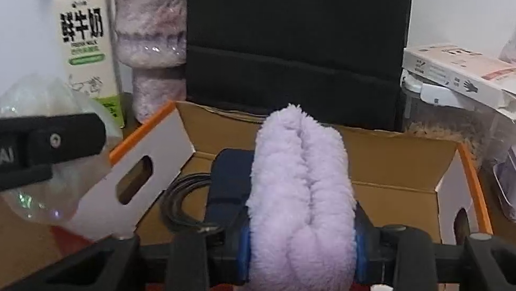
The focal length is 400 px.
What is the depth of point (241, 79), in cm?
44.8
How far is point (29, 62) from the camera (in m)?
0.740
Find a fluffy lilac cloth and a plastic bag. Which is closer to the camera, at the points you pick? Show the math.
Fluffy lilac cloth: pixel (302, 202), depth ≈ 11.4 cm
Plastic bag: pixel (46, 96), depth ≈ 14.2 cm
Depths: 11.4 < 14.2
Answer: fluffy lilac cloth
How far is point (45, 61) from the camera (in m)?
0.719
